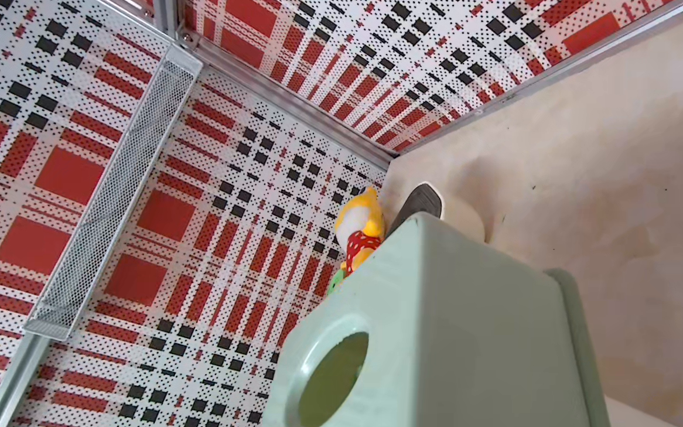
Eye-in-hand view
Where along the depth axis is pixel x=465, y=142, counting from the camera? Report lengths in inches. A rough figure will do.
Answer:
23
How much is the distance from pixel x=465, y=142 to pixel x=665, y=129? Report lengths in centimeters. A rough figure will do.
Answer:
31
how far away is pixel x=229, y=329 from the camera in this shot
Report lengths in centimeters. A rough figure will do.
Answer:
79
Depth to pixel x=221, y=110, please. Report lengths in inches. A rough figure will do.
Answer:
33
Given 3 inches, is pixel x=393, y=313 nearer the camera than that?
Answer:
no
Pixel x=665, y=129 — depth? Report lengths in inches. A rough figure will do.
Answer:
11
